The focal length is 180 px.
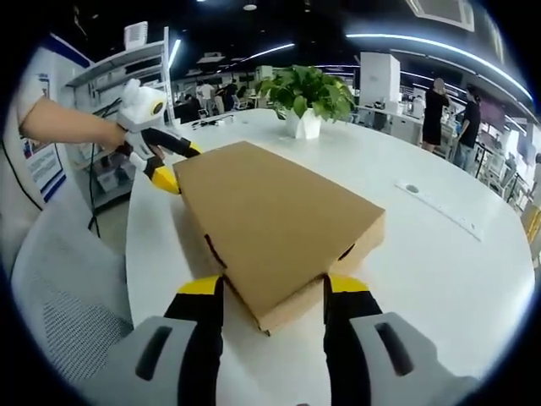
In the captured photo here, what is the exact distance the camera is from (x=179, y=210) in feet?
1.06

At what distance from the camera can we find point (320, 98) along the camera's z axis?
0.53 meters

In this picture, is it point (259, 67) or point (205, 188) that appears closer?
point (205, 188)

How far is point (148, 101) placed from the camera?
0.19 m

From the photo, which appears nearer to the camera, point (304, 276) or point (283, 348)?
point (304, 276)

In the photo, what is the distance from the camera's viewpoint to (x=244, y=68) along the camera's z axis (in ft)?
18.10

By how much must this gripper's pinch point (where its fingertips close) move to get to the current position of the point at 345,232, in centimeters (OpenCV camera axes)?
(4.7, -3.0, 0.3)

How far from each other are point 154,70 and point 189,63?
3.51 meters

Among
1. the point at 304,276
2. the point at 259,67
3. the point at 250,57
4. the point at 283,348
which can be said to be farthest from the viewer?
the point at 259,67

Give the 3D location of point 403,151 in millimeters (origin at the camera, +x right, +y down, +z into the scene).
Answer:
(568, -205, 590)

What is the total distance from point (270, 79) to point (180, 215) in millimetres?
572

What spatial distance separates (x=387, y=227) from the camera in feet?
0.85

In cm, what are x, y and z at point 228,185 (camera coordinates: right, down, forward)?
(-4.9, -1.6, 20.2)

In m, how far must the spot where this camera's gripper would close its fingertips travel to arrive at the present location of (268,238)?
0.03

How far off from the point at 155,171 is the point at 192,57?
6533 millimetres

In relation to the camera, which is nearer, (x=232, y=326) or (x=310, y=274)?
(x=310, y=274)

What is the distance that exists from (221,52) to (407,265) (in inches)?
261.44

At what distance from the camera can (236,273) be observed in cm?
10.9

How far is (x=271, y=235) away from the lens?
5.28 inches

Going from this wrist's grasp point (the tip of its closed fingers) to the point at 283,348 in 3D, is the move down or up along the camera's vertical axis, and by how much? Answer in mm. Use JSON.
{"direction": "down", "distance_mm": 92}

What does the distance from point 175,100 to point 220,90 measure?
171.4 centimetres

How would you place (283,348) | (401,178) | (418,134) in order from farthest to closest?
(418,134)
(401,178)
(283,348)

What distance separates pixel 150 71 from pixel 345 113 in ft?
11.47

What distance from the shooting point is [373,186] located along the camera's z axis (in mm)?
367

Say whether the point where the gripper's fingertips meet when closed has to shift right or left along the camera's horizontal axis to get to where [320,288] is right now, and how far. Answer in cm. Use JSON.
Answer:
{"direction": "right", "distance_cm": 2.4}

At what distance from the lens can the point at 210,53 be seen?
13.610 ft

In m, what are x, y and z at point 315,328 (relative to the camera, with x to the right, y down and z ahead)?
(0.046, 0.135, 0.146)
